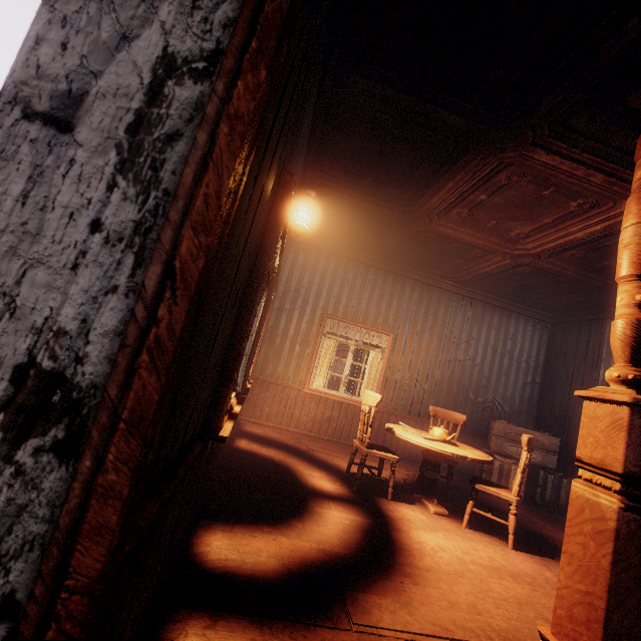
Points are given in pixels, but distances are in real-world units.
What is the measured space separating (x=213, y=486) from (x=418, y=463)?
4764mm

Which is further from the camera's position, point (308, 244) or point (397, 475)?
point (308, 244)

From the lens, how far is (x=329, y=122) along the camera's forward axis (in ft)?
11.6

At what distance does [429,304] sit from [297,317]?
9.78 feet

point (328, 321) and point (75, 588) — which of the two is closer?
point (75, 588)

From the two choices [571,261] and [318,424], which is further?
[318,424]

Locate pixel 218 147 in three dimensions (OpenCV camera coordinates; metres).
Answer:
(-0.14, -0.24, 0.45)

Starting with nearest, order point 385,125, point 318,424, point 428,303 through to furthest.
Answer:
point 385,125, point 318,424, point 428,303

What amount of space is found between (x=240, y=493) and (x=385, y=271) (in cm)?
532

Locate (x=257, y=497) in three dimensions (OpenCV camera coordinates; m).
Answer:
(-0.61, 1.70, 3.09)

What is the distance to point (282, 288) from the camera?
262 inches

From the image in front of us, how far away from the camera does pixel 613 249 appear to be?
443 centimetres

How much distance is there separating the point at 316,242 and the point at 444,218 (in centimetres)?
282

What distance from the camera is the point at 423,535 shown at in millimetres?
3254

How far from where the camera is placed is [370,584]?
223 centimetres

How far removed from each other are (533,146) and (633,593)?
3.48 metres

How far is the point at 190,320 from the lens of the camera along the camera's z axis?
485 mm

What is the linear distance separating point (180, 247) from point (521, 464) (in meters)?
4.39

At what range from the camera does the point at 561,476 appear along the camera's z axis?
19.3ft

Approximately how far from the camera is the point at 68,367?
41cm

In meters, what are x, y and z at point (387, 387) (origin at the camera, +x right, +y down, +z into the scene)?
(1.43, 1.43, 6.82)

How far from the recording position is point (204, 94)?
1.55ft

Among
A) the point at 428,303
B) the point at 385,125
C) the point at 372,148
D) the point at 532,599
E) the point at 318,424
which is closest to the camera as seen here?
the point at 532,599
